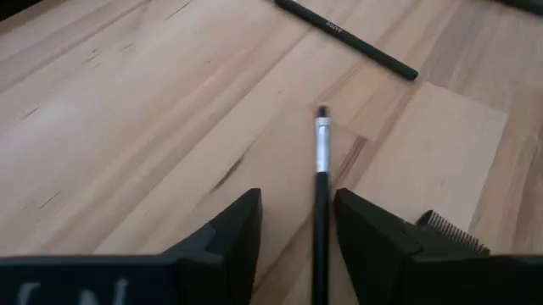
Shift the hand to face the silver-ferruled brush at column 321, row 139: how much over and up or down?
Right 1.1 centimeters, then up 1.9 centimeters
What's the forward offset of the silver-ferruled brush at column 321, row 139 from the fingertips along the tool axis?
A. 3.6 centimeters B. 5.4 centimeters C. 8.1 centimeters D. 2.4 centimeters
D
